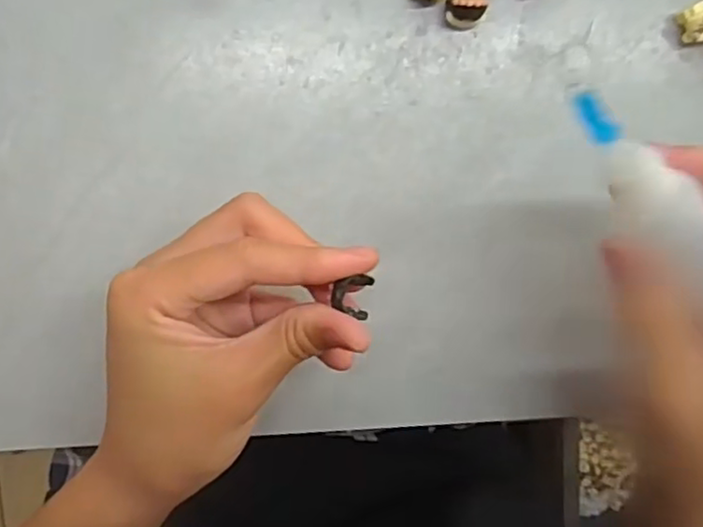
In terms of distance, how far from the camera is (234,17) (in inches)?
10.54

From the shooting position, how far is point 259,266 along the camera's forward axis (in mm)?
214

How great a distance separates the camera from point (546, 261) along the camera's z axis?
286 mm

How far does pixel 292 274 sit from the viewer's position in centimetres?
21.4

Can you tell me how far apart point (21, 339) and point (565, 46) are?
258 mm

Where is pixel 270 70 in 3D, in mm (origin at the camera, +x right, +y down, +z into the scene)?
(-34, -80, 272)

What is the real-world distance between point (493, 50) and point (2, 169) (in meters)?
0.208

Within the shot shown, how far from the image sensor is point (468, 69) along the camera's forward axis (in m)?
0.280

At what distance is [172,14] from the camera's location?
265 mm

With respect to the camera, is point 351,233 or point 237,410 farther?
point 351,233

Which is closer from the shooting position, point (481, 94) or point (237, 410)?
point (237, 410)

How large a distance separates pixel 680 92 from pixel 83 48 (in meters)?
0.248

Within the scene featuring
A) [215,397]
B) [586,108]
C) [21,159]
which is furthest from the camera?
[21,159]

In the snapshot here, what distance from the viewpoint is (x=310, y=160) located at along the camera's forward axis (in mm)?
279

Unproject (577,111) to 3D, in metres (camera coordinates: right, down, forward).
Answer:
(0.061, -0.042, 0.187)

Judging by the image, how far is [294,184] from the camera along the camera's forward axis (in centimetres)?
28.0

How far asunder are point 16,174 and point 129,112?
5.3 cm

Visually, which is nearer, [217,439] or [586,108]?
[586,108]

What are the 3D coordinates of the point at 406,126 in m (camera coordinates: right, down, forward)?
(0.022, -0.058, 0.280)

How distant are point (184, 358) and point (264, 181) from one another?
0.295ft

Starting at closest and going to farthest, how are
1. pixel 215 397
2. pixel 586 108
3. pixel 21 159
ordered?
pixel 586 108
pixel 215 397
pixel 21 159

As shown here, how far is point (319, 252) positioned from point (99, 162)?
0.377ft

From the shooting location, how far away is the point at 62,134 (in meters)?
0.265
